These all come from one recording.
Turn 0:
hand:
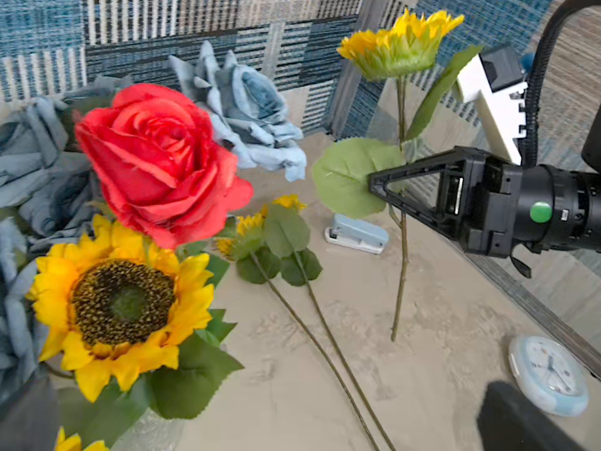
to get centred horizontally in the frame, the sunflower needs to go right.
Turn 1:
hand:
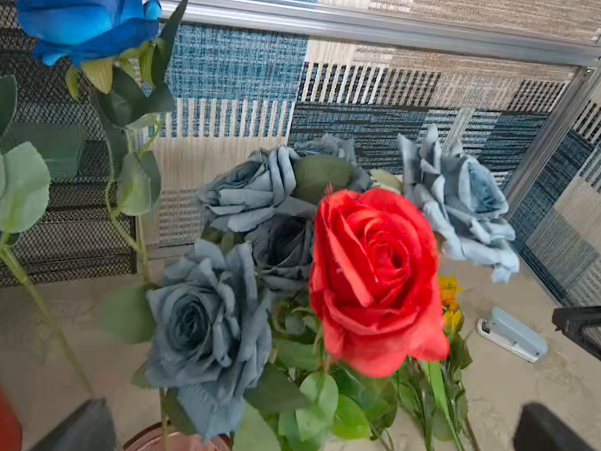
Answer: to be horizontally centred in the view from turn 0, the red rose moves right.
